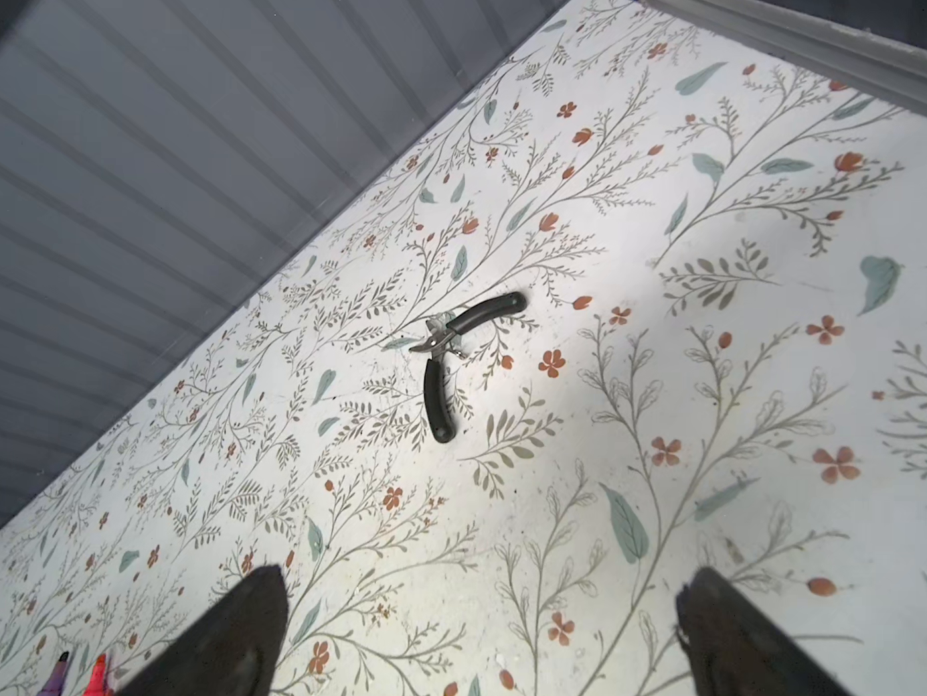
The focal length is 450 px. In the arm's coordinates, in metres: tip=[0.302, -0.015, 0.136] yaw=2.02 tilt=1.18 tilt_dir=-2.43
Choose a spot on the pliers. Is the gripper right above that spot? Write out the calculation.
Pliers: pixel (436, 384)
Spot straight below the gripper: (643, 637)
Offset right in the image ~ -0.101 m
Offset up in the image ~ 0.135 m
Image right, in the arm's axes = (cos(yaw), sin(yaw)) = (cos(2.02), sin(2.02)) = (-0.434, 0.901)
Image up, in the arm's axes = (-sin(yaw), cos(yaw)) = (-0.901, -0.434)
Move = offset right * image right + offset up * image up = -0.101 * (-0.434, 0.901) + 0.135 * (-0.901, -0.434) = (-0.078, -0.150) m
Target = tip + move = (0.302, -0.015) + (-0.078, -0.150) = (0.224, -0.165) m
Length of the move = sqrt((-0.078)**2 + (-0.150)**2) = 0.169 m
Lined up (within 0.02 m)? 0.169 >= 0.02, so no
